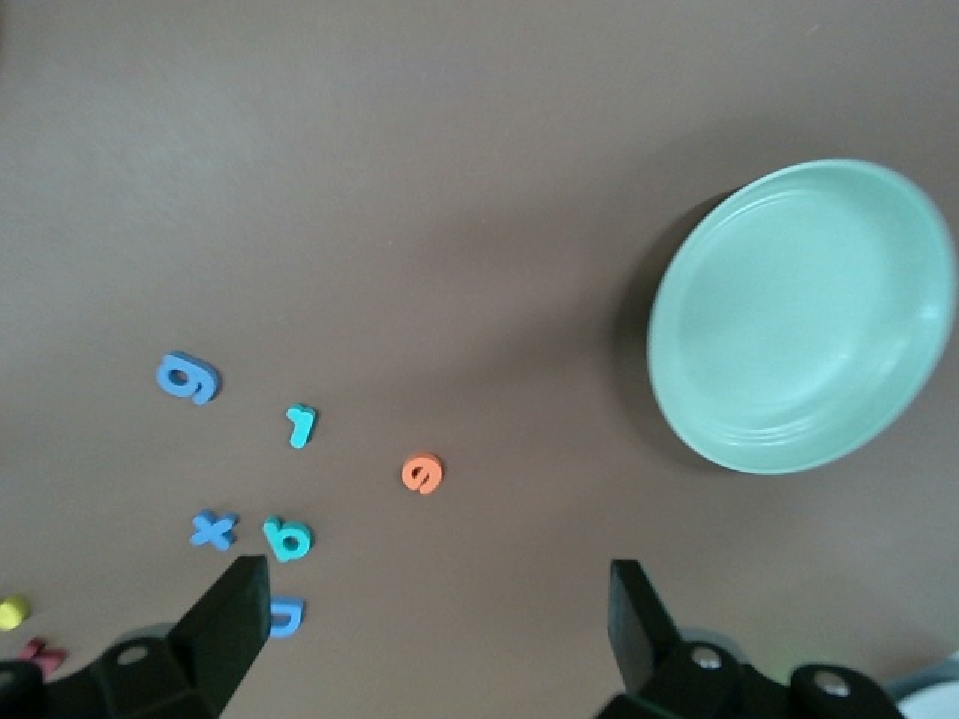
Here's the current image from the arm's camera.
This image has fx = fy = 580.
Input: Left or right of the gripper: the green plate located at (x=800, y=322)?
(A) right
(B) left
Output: (A) right
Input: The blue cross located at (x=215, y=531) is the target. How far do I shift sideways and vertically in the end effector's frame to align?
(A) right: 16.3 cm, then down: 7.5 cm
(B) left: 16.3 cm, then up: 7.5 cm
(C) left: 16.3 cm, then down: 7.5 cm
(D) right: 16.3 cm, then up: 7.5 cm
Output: (C) left: 16.3 cm, then down: 7.5 cm
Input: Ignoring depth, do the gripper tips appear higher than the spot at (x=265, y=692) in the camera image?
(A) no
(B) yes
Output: (B) yes
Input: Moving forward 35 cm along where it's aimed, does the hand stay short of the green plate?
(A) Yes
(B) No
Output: (B) No
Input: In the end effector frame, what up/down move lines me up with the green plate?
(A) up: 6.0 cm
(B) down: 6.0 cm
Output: (A) up: 6.0 cm
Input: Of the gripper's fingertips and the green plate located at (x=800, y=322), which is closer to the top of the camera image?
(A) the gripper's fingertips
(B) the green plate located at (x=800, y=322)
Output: (B) the green plate located at (x=800, y=322)
